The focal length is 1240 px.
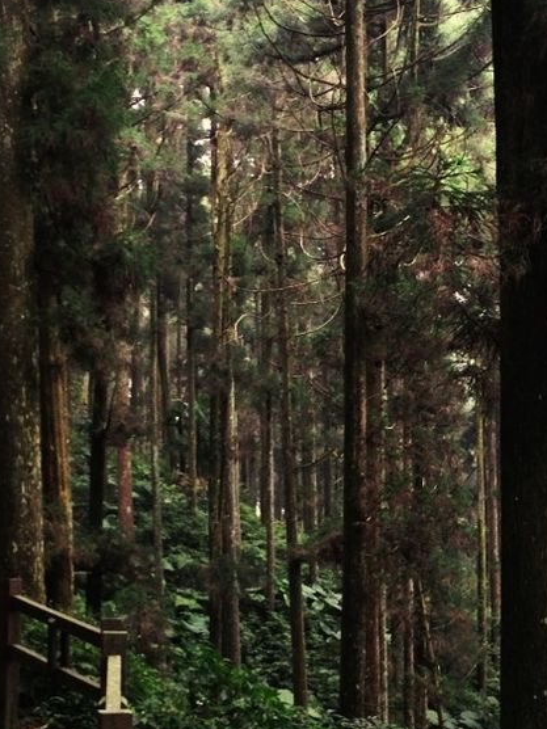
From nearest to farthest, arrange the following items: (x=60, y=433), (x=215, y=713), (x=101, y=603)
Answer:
1. (x=215, y=713)
2. (x=60, y=433)
3. (x=101, y=603)

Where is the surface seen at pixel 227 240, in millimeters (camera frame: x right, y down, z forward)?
(-1039, -2826, 28607)

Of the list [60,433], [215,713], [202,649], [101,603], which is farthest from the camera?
[101,603]

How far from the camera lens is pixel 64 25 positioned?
1593cm

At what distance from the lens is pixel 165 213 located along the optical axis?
35268 millimetres

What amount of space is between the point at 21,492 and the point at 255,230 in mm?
22001

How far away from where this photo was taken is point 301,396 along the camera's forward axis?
3440 centimetres

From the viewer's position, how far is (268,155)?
29213 millimetres

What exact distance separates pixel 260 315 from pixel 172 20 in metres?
9.80

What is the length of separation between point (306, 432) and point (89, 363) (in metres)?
23.5

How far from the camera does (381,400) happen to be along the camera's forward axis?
64.6 feet

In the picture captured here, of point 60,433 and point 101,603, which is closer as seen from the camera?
point 60,433

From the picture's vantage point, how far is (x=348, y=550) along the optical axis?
15.4 meters

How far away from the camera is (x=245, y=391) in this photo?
110 feet

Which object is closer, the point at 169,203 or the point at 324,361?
the point at 324,361

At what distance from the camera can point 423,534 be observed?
67.6ft

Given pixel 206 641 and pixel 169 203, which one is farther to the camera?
pixel 169 203

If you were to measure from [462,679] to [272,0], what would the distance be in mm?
17040

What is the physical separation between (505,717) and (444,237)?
4.68 m

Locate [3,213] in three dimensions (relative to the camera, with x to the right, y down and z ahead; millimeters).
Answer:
(-2912, -1626, 13590)

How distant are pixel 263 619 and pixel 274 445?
21.0 meters

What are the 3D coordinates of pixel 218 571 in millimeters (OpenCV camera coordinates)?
(-1151, 4349, 25862)

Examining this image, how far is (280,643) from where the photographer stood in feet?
103
